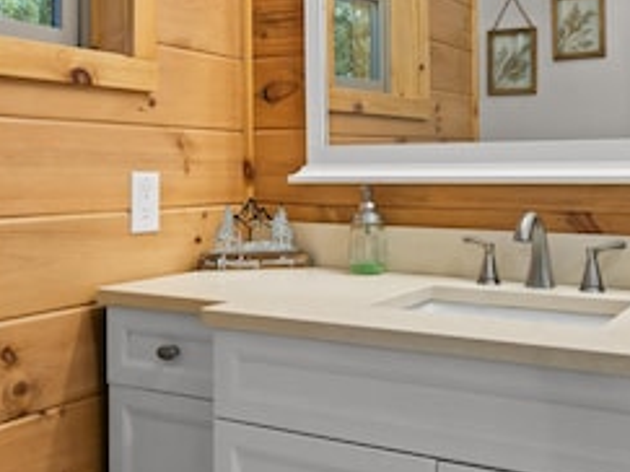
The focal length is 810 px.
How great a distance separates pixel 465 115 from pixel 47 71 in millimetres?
826

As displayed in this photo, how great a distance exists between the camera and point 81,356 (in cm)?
164

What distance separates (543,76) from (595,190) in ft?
0.83

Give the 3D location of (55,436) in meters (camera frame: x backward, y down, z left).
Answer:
(-1.61, 0.37, 0.48)

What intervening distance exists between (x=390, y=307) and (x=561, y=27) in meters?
0.66

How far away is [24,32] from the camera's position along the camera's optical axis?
1610 mm

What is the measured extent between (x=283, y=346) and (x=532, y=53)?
2.58ft

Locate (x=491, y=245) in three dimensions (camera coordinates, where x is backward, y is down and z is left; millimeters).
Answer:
(-1637, 17, -363)

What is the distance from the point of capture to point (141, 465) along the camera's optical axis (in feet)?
5.31

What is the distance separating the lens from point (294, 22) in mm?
1944

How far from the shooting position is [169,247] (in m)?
1.82

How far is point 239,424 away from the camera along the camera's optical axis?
54.5 inches

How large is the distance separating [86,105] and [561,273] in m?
0.99

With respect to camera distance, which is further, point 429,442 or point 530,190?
point 530,190

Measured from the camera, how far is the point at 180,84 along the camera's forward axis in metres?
1.82

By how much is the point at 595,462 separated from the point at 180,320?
786mm

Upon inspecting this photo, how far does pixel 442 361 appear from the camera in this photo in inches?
46.3

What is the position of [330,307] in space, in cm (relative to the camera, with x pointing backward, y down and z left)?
(-137, 12, -3)

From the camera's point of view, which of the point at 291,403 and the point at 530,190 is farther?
the point at 530,190

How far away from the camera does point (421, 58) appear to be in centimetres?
176

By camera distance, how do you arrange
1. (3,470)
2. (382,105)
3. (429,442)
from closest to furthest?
1. (429,442)
2. (3,470)
3. (382,105)

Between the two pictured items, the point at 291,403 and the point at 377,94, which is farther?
the point at 377,94

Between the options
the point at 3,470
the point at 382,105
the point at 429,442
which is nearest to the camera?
the point at 429,442
